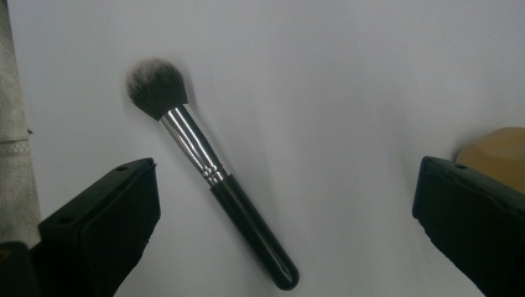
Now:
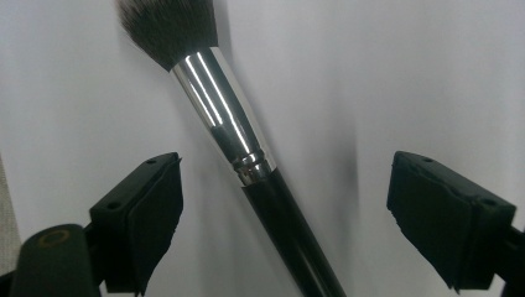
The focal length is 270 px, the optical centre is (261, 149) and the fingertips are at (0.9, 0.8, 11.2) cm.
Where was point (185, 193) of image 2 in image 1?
[161, 200]
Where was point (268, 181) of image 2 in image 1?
[226, 182]
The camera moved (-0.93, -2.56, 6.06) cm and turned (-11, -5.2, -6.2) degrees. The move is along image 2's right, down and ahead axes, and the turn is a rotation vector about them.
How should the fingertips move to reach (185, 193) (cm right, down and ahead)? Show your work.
Match in image 1: (161, 200)
Lens distortion: small
Corrected for the turn = (161, 200) rotated by (11, 5.2, 6.2) degrees = (187, 138)
Disparity in y = 138 − 193 = -55 px
Pixels from centre = 138 − 149 = -11 px
Depth = (focal length × move down − pixels from centre × move ahead) ÷ disparity = (270 × (-2.56) − (-11) × 6.06) ÷ (-55) = (-691.2 − (-66.66)) ÷ (-55) = -624.54 ÷ (-55) = 11.4 cm
Right of the camera = (x − centre x) × depth ÷ focal length = (185 − 261) × 11.4 ÷ 270 = -3.2 cm
Down from the camera = (y − centre y) × depth ÷ focal length = (193 − 149) × 11.4 ÷ 270 = 1.9 cm
From the fingertips = (right, down, depth) − fingertips = (-3.2, 1.9, 11.4) − (0.9, 0.8, 11.2) = (-4.1, 1.1, 0.2) cm
Between the fingers? maybe
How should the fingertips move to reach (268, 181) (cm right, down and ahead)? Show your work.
Match in image 1: (226, 182)
Lens distortion: small
Corrected for the turn = (226, 182) rotated by (11, 5.2, 6.2) degrees = (250, 127)
Disparity in y = 127 − 181 = -54 px
Pixels from centre = 127 − 149 = -22 px
Depth = (focal length × move down − pixels from centre × move ahead) ÷ disparity = (270 × (-2.56) − (-22) × 6.06) ÷ (-54) = (-691.2 − (-133.32)) ÷ (-54) = -557.88 ÷ (-54) = 10.3 cm
Right of the camera = (x − centre x) × depth ÷ focal length = (268 − 261) × 10.3 ÷ 270 = 0.3 cm
Down from the camera = (y − centre y) × depth ÷ focal length = (181 − 149) × 10.3 ÷ 270 = 1.2 cm
From the fingertips = (right, down, depth) − fingertips = (0.3, 1.2, 10.3) − (0.9, 0.8, 11.2) = (-0.6, 0.4, -0.9) cm
Between the fingers? yes
